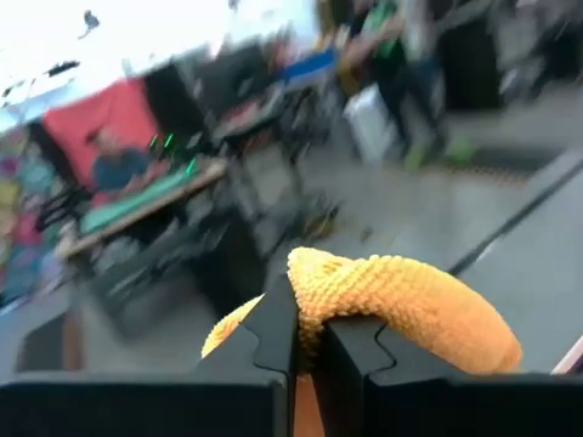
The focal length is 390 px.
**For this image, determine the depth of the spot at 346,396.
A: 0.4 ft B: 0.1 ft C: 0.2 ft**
C

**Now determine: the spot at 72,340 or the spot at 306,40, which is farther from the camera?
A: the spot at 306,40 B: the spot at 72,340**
A

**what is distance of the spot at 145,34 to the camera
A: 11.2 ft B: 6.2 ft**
A

